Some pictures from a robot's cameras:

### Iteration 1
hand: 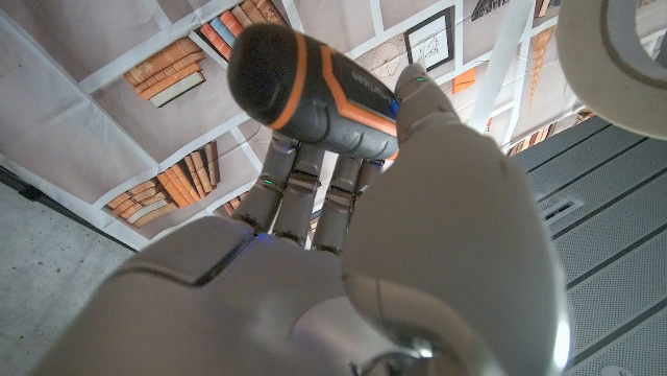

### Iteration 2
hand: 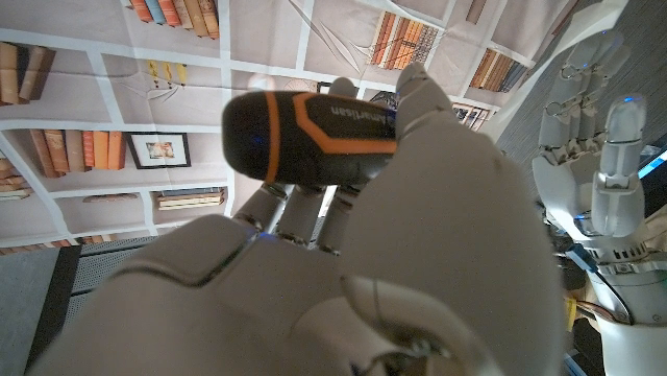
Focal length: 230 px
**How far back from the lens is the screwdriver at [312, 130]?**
In camera coordinates, the screwdriver at [312, 130] has a depth of 97 millimetres.

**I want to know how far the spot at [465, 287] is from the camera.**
The photo places the spot at [465, 287] at a depth of 43 millimetres.

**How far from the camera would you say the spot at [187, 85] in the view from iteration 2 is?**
The spot at [187, 85] in the view from iteration 2 is at a depth of 447 millimetres.

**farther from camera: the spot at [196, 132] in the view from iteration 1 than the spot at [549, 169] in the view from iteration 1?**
no

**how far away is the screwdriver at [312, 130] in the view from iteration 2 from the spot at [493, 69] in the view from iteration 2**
The Euclidean distance from the spot at [493, 69] in the view from iteration 2 to the screwdriver at [312, 130] in the view from iteration 2 measures 897 millimetres.

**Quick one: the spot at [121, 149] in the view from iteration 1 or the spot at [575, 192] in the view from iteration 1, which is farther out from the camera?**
From the camera's viewpoint, the farther of the spot at [575, 192] in the view from iteration 1 and the spot at [121, 149] in the view from iteration 1 is the spot at [575, 192] in the view from iteration 1.

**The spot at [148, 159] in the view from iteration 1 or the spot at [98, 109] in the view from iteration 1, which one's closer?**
Of the two, the spot at [98, 109] in the view from iteration 1 and the spot at [148, 159] in the view from iteration 1, the one nearest the camera is the spot at [98, 109] in the view from iteration 1.

